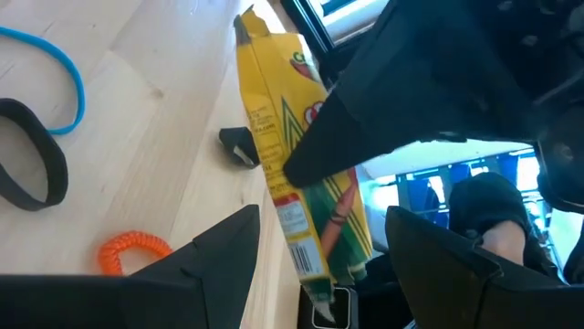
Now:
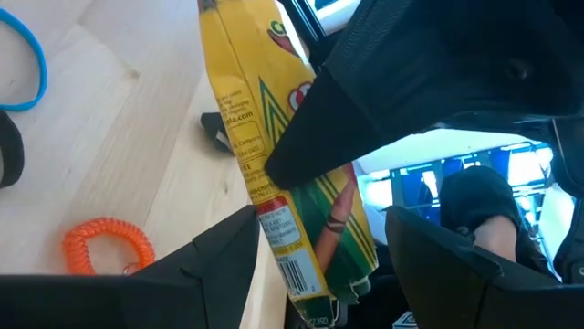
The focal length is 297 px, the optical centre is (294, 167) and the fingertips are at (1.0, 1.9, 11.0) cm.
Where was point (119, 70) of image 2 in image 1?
[147, 90]
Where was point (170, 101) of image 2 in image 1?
[190, 119]
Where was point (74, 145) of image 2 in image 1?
[107, 163]
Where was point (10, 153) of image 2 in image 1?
[55, 174]
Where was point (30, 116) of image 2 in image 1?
[70, 138]
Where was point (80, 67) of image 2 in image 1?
[112, 90]
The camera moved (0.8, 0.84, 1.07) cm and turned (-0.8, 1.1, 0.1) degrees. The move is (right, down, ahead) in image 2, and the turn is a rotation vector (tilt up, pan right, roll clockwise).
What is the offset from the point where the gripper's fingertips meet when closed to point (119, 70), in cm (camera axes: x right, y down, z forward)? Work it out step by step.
Match in image 1: (147, 90)
Lens distortion: small
Without the rotation = (147, 90) rotated by (0.8, -1.1, -0.1) degrees = (139, 85)
Disparity in x = 139 - 119 = 20 px
Pixels from centre = 139 - 294 = -155 px
Depth = (focal length × move right - pixels from centre × move ahead) / disparity = (297 × 0.8 - (-155) × 1.07) / 20 = (237.6 - (-165.85)) / 20 = 403.45 / 20 = 20.2 cm
Right of the camera ≈ -12.1 cm
Down from the camera ≈ -6.7 cm
From the fingertips = (right, down, depth) - fingertips = (-12.1, -6.7, 20.2) - (1.0, 1.9, 11.0) = (-13.1, -8.6, 9.2) cm
Between the fingers? no
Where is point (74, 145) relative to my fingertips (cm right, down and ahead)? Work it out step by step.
Match in image 1: (107, 163)
Lens distortion: small
Without the rotation = (107, 163) rotated by (0.8, -1.1, -0.1) degrees = (99, 159)
Disparity in x = 99 - 74 = 25 px
Pixels from centre = 99 - 294 = -195 px
Depth = (focal length × move right - pixels from centre × move ahead) / disparity = (297 × 0.8 - (-195) × 1.07) / 25 = (237.6 - (-208.65)) / 25 = 446.25 / 25 = 17.9 cm
Right of the camera ≈ -13.5 cm
Down from the camera ≈ -1.3 cm
From the fingertips = (right, down, depth) - fingertips = (-13.5, -1.3, 17.9) - (1.0, 1.9, 11.0) = (-14.5, -3.2, 6.9) cm
Between the fingers? no
